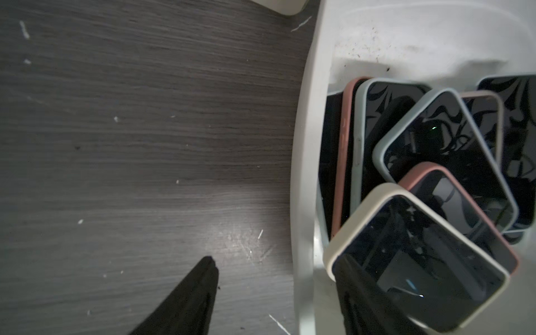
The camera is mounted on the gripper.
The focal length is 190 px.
the laid-out phone at (x=436, y=135) lateral displacement from the gripper axis ... 11.4cm right
fingertip distance (the pink case at (x=410, y=183)) ... 9.5cm
forward reach from the jaw tips to the laid-out phone at (x=436, y=135) ... 6.2cm
